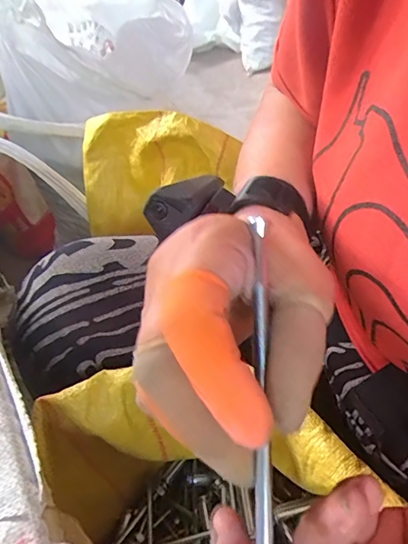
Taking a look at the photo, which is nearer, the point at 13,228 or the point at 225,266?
the point at 225,266

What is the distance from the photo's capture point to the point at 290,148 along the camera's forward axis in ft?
0.995

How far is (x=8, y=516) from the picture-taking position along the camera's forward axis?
223mm

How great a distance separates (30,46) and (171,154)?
18.04 inches

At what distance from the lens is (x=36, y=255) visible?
45.63 inches

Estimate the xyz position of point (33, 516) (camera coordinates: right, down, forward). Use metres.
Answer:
(-0.082, 0.118, 0.224)

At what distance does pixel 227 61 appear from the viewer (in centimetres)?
180.0

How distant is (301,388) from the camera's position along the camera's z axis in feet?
0.530

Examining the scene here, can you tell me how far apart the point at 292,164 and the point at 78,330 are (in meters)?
0.202

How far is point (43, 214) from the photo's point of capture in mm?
1080

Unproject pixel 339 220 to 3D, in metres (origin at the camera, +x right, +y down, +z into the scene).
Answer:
(0.077, -0.029, 0.241)

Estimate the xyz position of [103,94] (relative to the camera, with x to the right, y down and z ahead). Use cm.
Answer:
(-18.7, -33.0, 80.8)

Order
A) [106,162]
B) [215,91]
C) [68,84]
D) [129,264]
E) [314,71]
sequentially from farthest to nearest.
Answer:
[215,91], [68,84], [106,162], [129,264], [314,71]

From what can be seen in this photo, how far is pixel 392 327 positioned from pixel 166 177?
39.6cm

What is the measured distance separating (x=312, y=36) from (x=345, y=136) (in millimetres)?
81

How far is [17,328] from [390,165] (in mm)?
297

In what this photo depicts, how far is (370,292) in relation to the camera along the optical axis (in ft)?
0.757

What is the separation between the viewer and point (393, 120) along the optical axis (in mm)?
202

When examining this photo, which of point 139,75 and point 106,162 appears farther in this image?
point 139,75

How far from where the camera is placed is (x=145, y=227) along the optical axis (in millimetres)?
600

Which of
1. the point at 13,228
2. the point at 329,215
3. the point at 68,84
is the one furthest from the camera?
the point at 13,228

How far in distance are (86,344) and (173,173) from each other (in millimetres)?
284

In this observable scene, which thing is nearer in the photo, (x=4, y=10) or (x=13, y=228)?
(x=4, y=10)
